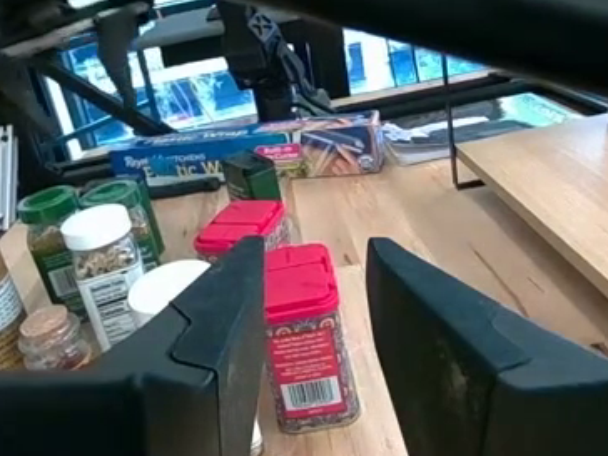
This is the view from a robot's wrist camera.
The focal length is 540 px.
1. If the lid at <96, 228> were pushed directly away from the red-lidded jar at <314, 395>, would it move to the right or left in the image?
left
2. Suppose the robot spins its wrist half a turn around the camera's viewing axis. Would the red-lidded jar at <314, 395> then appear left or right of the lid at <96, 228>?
left
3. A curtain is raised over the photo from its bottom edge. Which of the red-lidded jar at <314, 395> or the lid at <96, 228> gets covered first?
the red-lidded jar
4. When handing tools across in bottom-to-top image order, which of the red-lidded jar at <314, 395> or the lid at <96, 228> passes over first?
the red-lidded jar
